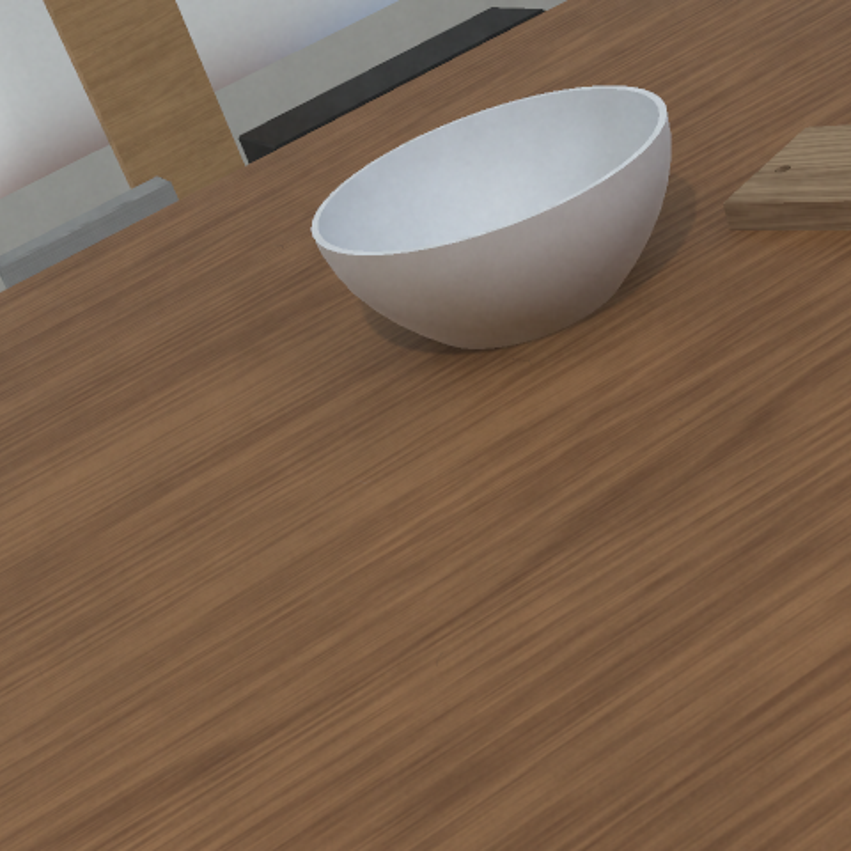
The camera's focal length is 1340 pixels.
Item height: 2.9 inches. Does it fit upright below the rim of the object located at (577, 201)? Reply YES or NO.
NO

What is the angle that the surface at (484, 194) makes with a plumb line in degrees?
30

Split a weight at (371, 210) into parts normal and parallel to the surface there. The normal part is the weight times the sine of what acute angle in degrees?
16

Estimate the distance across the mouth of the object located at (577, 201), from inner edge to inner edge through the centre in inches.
5.0

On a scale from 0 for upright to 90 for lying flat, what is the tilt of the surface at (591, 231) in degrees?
15

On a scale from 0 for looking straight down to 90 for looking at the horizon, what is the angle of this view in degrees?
62

